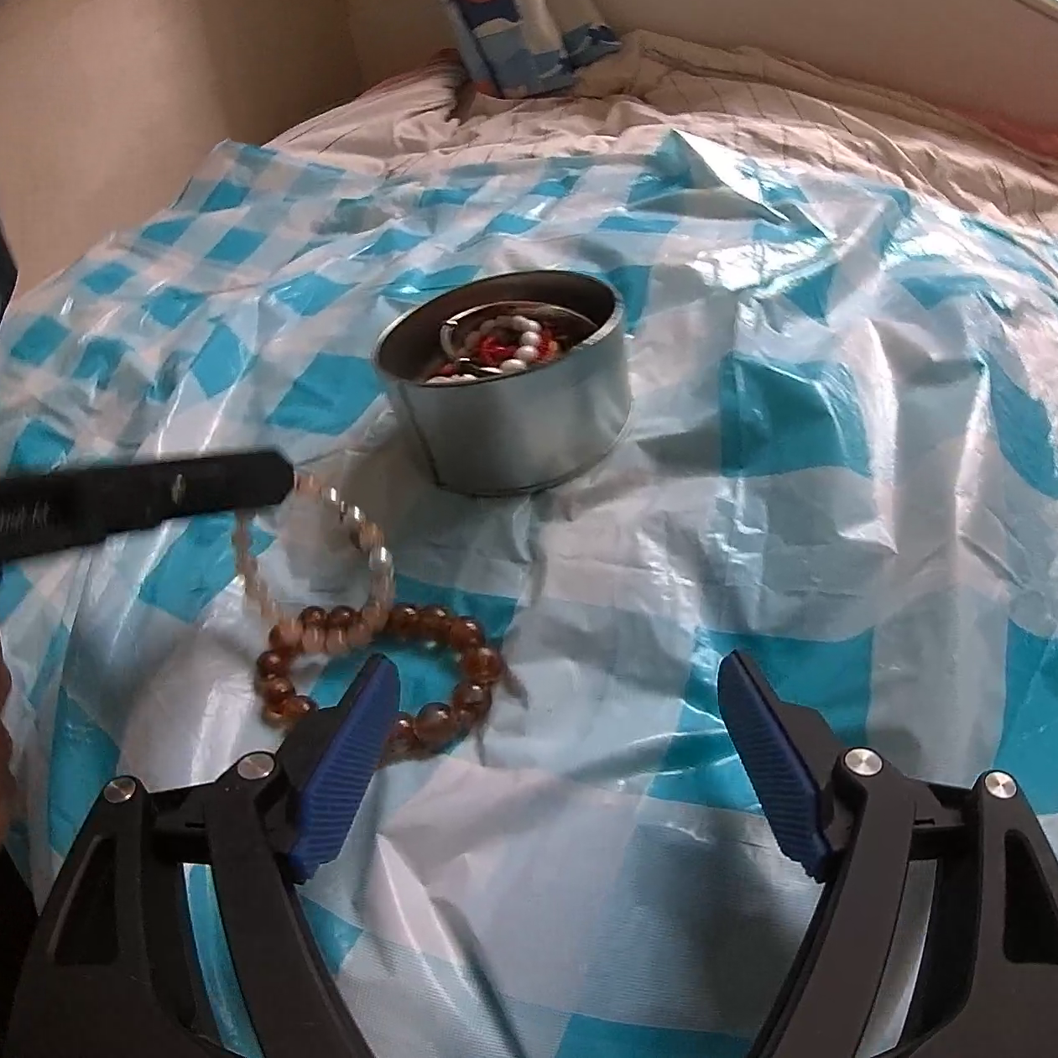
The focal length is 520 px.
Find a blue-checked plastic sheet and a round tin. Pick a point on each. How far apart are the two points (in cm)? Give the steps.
Blue-checked plastic sheet: pixel (922, 457), depth ≈ 14.3 cm
Round tin: pixel (521, 430), depth ≈ 17.1 cm
Difference in the image plane ≈ 13.6 cm
Depth difference = 17.1 - 14.3 = 2.8 cm
Total distance = sqrt(difference in the image plane^2 + depth difference^2) = sqrt(13.6^2 + 2.8^2) = 13.9 cm
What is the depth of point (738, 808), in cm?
10.4
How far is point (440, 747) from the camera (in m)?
0.13
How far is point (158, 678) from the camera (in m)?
0.14
